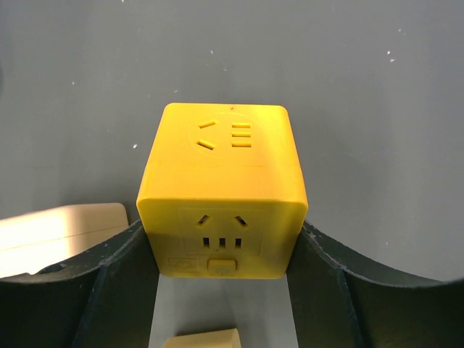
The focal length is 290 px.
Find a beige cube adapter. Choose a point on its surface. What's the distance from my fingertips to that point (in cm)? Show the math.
Where the fingertips would meet: pixel (224, 215), depth ≈ 14.9 cm
Beige cube adapter: pixel (222, 337), depth ≈ 16.1 cm
Forward = object depth - fingertip depth = 16.1 - 14.9 = 1.2 cm
Right of the fingertips ≈ -0.1 cm
Down from the fingertips ≈ 7.2 cm
Total distance = √(forward² + right² + down²) = √(1.2² + (-0.1)² + 7.2²) = 7.3 cm
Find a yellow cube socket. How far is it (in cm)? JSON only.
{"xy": [222, 202], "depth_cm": 9.3}
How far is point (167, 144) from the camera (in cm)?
10.8
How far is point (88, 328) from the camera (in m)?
0.065
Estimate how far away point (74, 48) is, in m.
0.205
